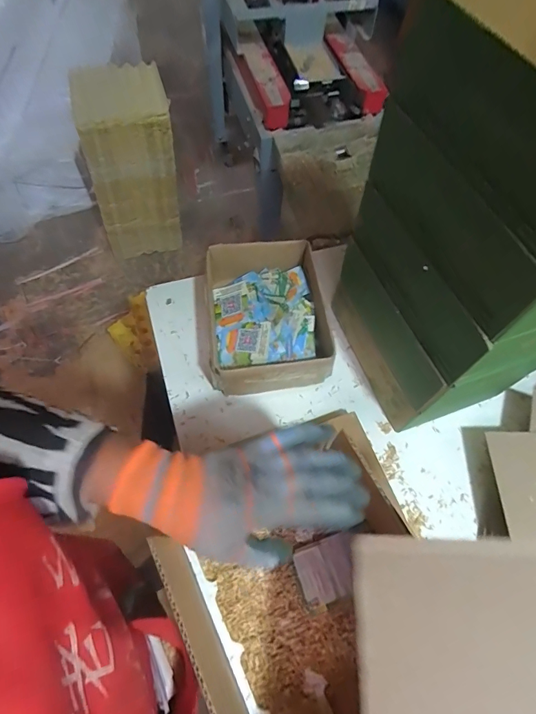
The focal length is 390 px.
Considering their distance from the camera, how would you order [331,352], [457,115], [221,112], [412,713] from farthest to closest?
[221,112] → [331,352] → [457,115] → [412,713]

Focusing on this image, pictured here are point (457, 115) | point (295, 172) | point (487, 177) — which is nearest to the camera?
point (457, 115)

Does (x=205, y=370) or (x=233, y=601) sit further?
(x=205, y=370)

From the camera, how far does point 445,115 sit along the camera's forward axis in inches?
14.62

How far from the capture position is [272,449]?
0.32 metres

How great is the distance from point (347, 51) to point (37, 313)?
1570mm

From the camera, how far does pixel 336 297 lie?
0.67 m

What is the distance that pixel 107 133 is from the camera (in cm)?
143.9

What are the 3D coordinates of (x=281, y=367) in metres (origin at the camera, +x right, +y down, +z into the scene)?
(0.019, 0.015, 0.563)

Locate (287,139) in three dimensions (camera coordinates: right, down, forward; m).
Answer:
(0.057, -0.649, 1.171)

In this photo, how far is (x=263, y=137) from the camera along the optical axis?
1.23 meters

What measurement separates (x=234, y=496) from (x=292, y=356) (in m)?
0.34

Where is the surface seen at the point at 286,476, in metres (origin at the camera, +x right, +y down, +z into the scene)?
(0.015, 0.094, 0.309)

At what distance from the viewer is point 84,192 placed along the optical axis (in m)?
1.97

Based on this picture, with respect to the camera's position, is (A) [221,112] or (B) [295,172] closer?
(B) [295,172]

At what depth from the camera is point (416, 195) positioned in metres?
0.44

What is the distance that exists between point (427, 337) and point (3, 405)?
482mm

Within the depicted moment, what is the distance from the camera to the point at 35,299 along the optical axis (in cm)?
172.8

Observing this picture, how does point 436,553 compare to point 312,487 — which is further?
point 312,487

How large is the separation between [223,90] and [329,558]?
155.5cm

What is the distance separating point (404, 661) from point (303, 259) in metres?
0.57

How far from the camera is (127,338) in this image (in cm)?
147.1

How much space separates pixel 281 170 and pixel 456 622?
116.5 cm
